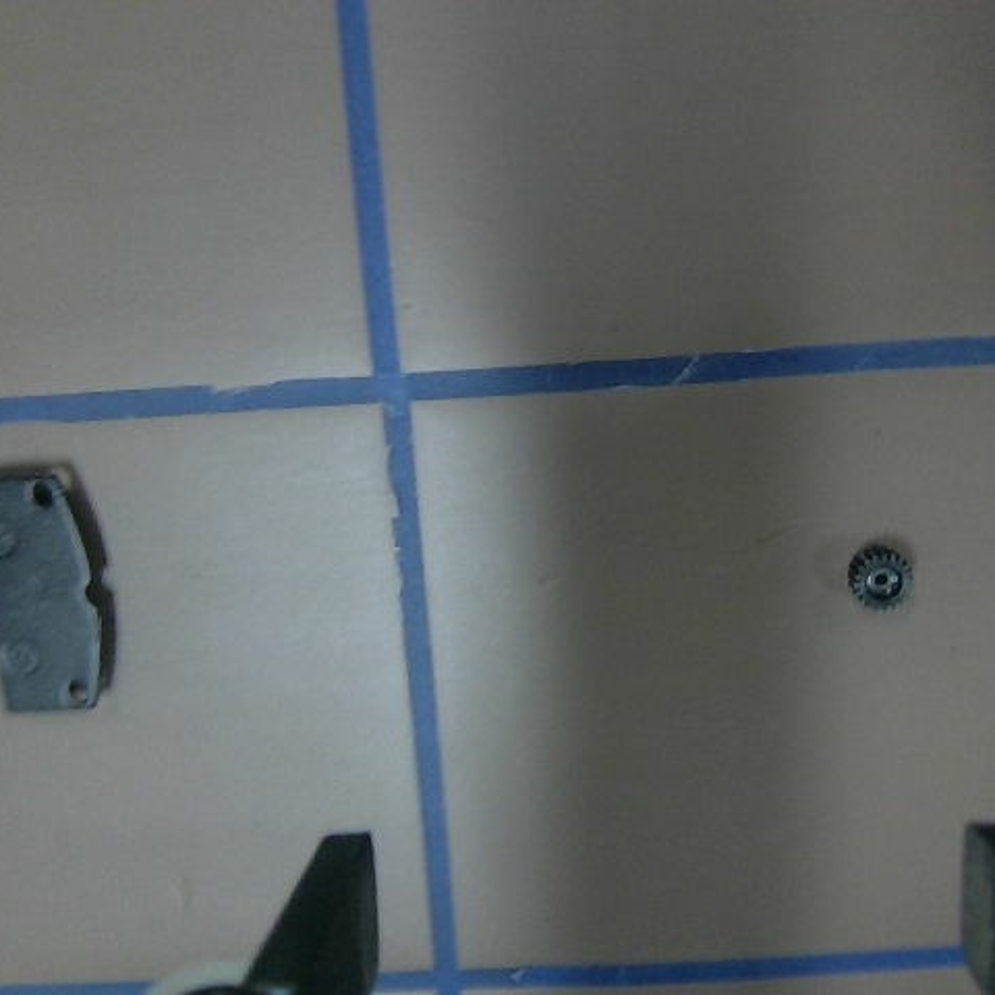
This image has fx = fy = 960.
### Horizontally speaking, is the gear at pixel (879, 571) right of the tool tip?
yes

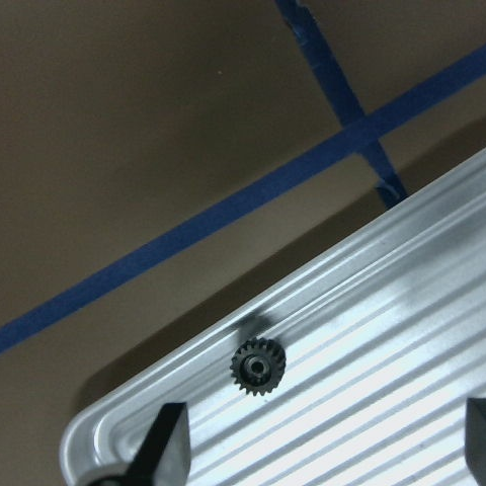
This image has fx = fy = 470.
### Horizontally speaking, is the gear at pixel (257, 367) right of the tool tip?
no

